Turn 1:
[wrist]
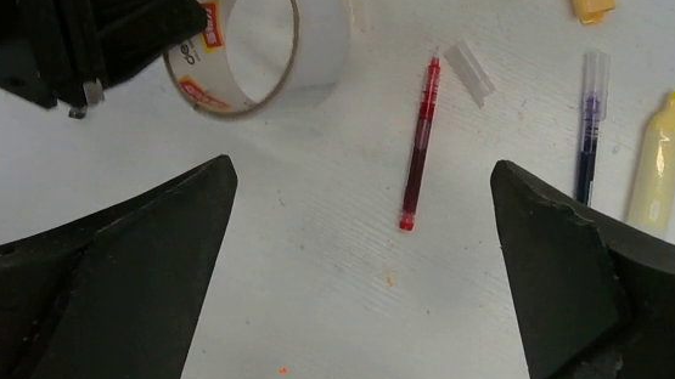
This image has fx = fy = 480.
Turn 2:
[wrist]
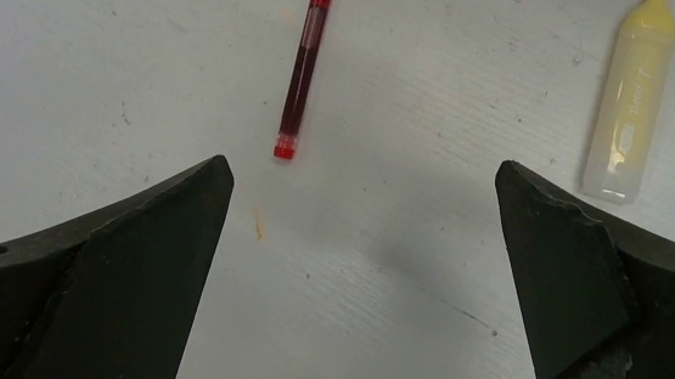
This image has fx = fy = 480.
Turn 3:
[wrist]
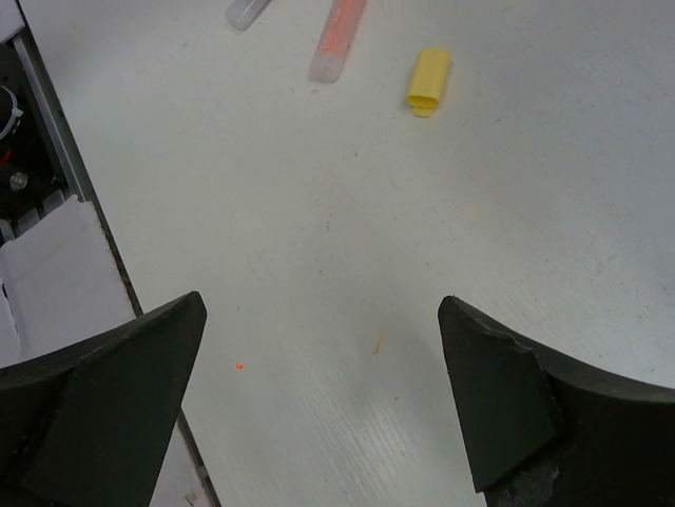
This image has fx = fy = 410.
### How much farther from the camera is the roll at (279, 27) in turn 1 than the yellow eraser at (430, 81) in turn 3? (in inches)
2

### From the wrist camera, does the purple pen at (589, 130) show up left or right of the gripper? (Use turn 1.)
right

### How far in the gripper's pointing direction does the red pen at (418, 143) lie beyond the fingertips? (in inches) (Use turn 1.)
4

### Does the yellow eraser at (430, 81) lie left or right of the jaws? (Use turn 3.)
right

